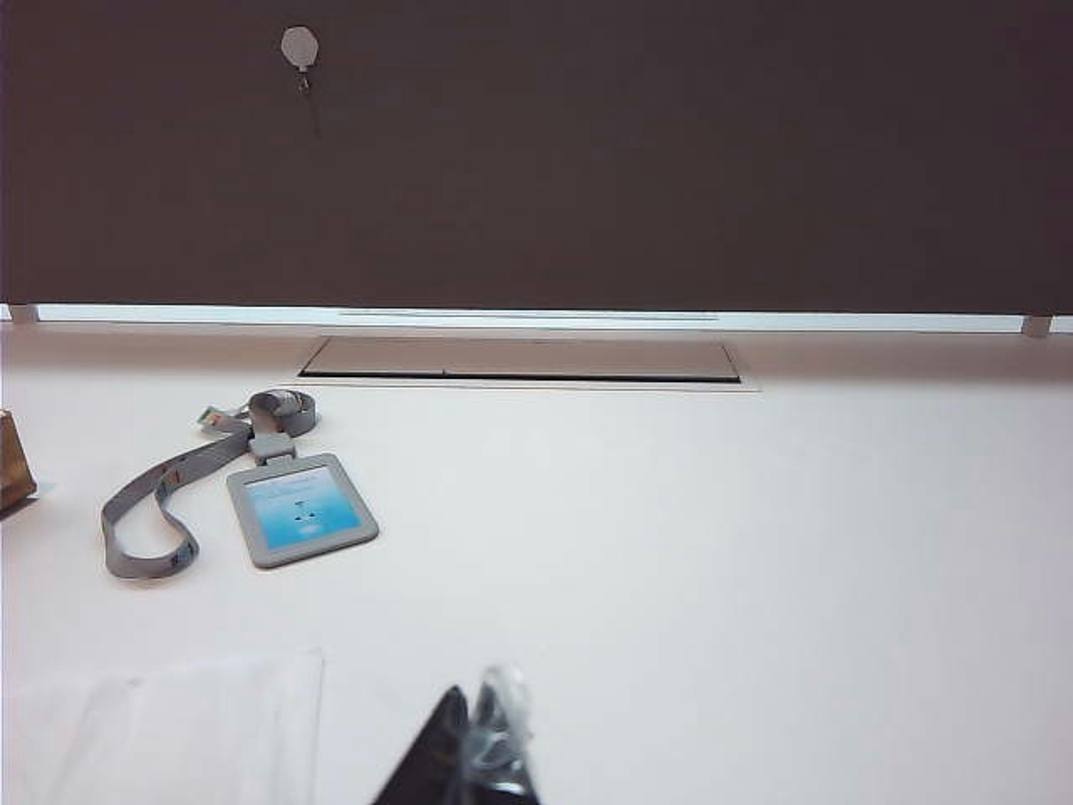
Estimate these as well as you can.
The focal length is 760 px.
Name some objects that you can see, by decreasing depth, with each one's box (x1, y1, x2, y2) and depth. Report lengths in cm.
dark desk divider panel: [3, 0, 1073, 314], 67.5 cm
gray lanyard id badge: [101, 389, 377, 579], 52.8 cm

